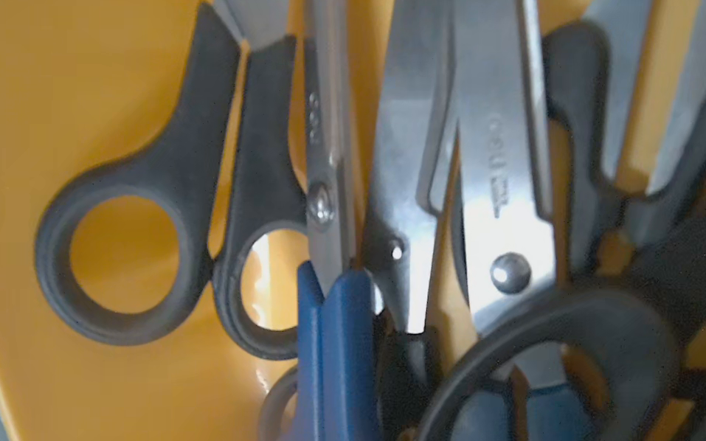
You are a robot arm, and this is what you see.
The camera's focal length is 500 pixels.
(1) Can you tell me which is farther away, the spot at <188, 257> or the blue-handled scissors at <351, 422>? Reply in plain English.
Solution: That would be the spot at <188, 257>.
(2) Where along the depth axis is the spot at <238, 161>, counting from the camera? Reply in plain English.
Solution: Depth: 11.6 centimeters.
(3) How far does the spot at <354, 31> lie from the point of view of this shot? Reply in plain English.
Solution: Approximately 11.4 centimeters.
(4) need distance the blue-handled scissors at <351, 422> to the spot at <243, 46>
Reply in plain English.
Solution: About 7.7 centimeters, straight-line.
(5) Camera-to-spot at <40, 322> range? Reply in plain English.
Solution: 11.7 centimeters from the camera.
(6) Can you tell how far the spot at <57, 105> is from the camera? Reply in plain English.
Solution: Depth: 11.4 centimeters.
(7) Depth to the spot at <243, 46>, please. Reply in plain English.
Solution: About 11.5 centimeters.
